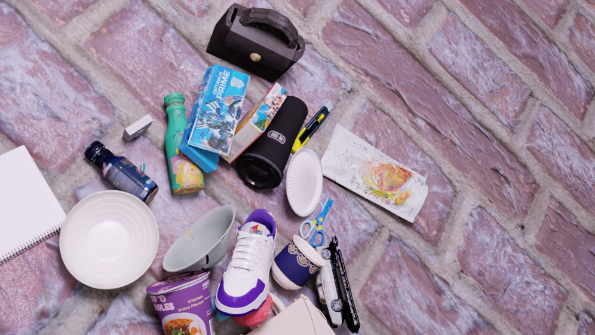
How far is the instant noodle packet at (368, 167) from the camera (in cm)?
132.9
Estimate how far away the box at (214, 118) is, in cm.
115.0
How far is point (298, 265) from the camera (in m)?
1.10
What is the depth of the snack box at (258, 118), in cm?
116.8
